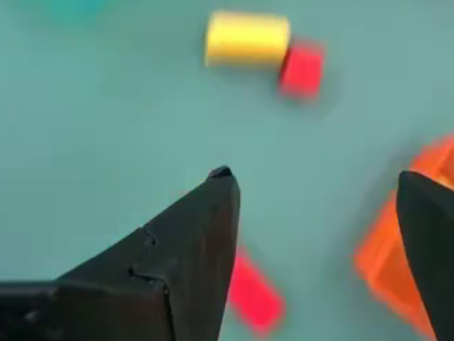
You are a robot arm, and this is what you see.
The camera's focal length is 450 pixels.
My fingers reach the red block at <257, 303> once I move 27 millimeters to the left, 197 millimeters down and 172 millimeters forward.
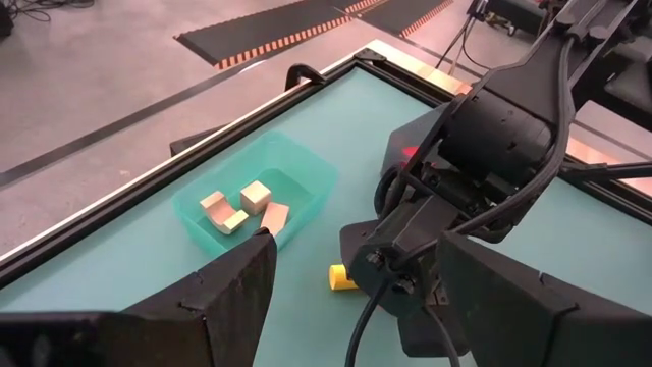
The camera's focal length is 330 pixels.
My fingers reach the yellow block at <336, 281> once I move 2 millimeters to the left, 185 millimeters down and 233 millimeters forward.
